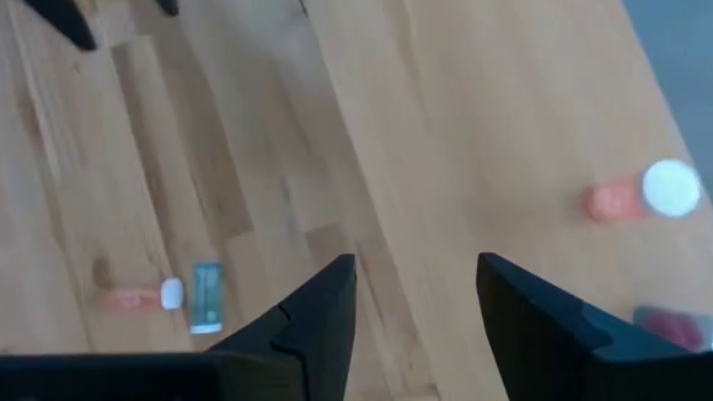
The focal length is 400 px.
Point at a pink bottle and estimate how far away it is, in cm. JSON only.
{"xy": [643, 194], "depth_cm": 18.4}
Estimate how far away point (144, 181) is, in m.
0.392
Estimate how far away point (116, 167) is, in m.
0.394
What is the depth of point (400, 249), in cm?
23.9
